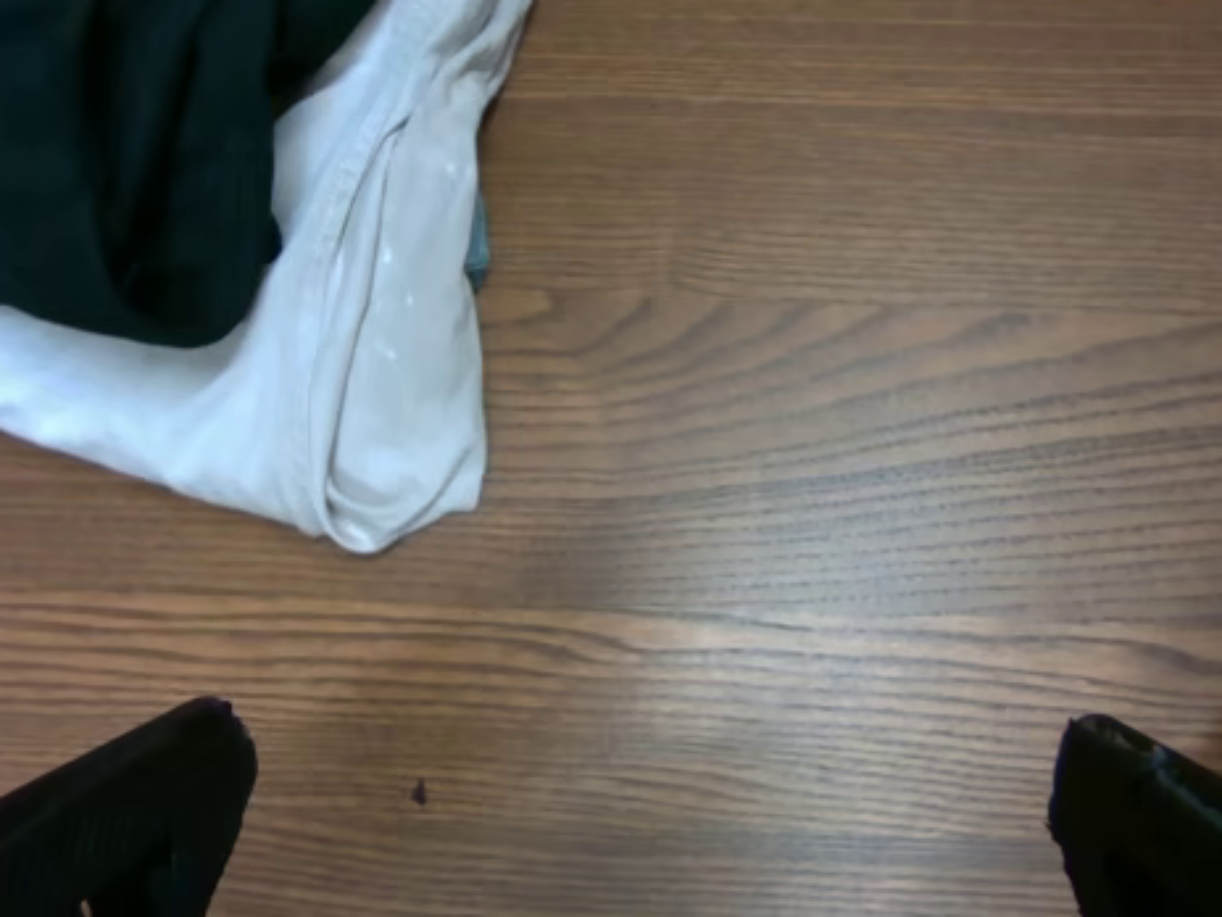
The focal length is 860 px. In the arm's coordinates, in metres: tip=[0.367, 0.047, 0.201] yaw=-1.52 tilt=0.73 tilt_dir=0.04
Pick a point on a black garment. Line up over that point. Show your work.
Black garment: pixel (38, 122)
Going straight down, the gripper lands at: (643, 707)
Offset right in the image ≈ -0.145 m
Offset up in the image ≈ 0.134 m
Image right, in the arm's axes = (cos(yaw), sin(yaw)) = (cos(-1.52), sin(-1.52)) = (0.051, -0.999)
Image up, in the arm's axes = (-sin(yaw), cos(yaw)) = (0.999, 0.051)
Move = offset right · image right + offset up · image up = -0.145 · (0.051, -0.999) + 0.134 · (0.999, 0.051) = (0.126, 0.152) m
Target = tip + move = (0.367, 0.047) + (0.126, 0.152) = (0.493, 0.199) m
Length of the move = √(0.126² + 0.152²) = 0.197 m
Lined up already (within 0.02 m)? 0.197 ≥ 0.02, so no
